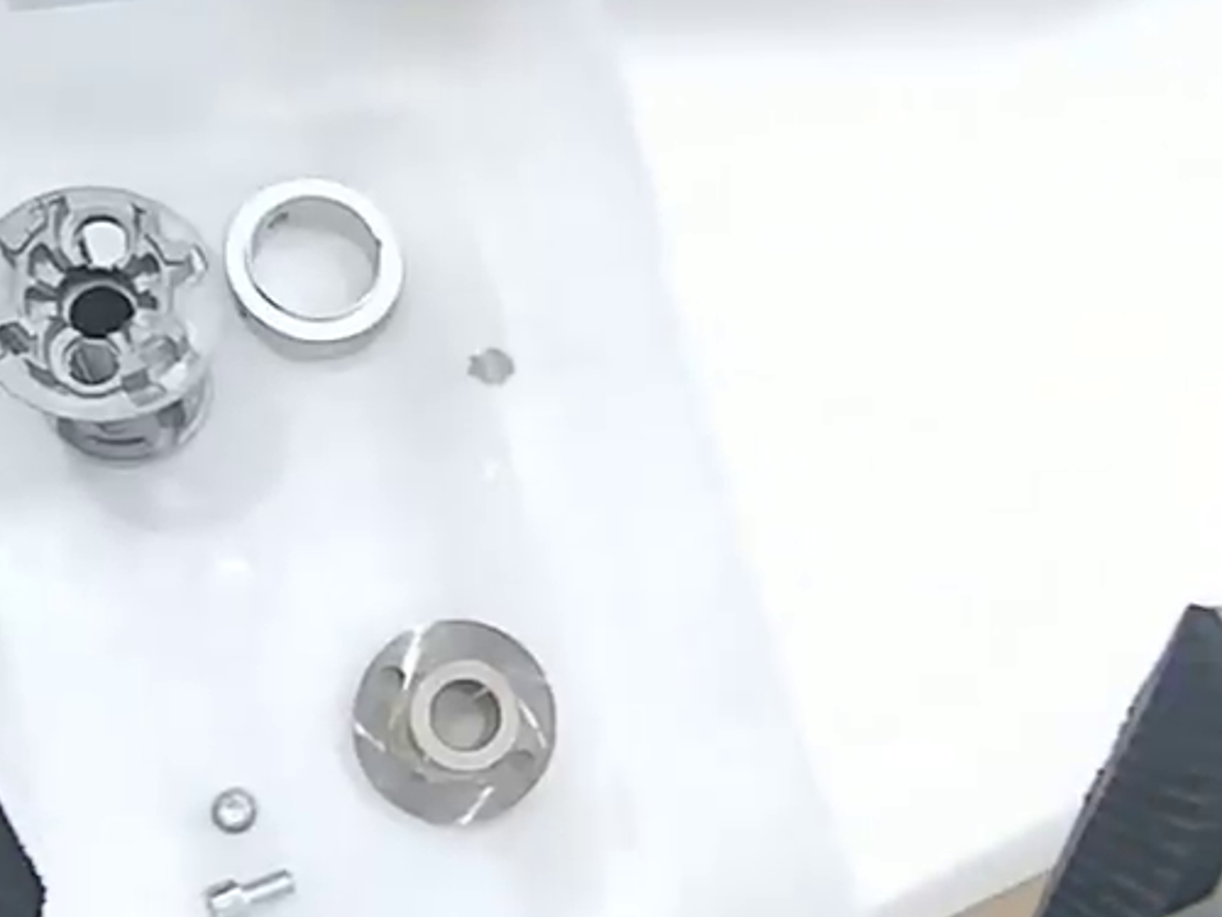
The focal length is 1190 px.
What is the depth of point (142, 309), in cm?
27.7
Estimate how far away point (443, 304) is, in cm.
34.4
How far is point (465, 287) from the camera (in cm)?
34.6
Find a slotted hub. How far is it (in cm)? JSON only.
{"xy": [86, 324], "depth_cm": 27.7}
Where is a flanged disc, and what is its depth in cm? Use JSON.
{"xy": [460, 727], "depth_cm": 32.1}
